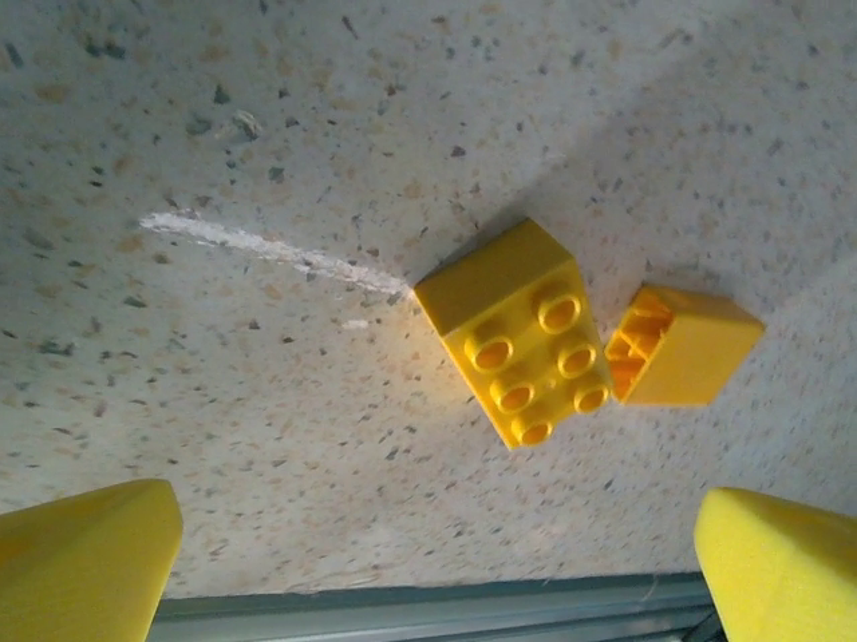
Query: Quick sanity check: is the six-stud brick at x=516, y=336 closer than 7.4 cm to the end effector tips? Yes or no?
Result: Yes
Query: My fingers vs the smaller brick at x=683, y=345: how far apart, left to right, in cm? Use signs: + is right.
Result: +6.6
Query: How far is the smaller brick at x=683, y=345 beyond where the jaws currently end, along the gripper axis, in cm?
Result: 5.5
